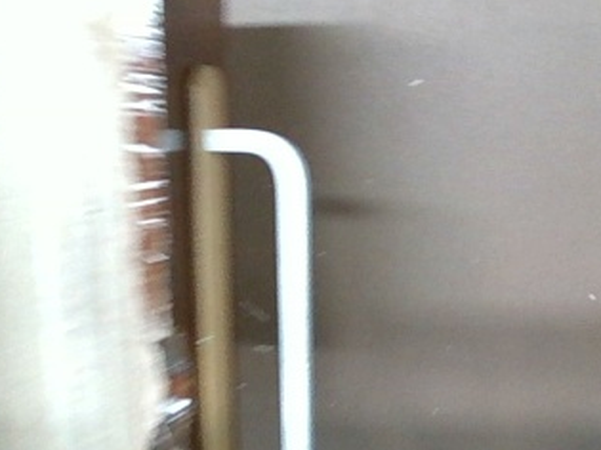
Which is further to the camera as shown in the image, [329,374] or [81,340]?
[329,374]

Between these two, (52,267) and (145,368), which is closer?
(145,368)

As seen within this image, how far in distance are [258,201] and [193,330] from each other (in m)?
0.177

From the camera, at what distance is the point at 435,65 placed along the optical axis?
37.5 centimetres

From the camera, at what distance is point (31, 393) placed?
30.4 centimetres

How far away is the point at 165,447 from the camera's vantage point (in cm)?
22.9

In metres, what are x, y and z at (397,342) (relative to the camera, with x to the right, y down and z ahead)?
(0.053, 0.063, 0.395)

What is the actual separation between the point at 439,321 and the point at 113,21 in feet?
0.716

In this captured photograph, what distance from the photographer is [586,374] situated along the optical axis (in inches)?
14.76

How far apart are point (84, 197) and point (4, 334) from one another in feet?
0.213

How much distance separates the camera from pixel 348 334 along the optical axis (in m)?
0.400

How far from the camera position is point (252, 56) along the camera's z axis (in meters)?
0.394

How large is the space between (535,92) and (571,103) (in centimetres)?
1.9

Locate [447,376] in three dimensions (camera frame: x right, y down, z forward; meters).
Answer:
(0.079, 0.082, 0.391)

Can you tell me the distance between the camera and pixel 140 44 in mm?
213

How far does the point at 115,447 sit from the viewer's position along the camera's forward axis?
0.984ft

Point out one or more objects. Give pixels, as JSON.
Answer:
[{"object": "handle", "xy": [287, 351]}]
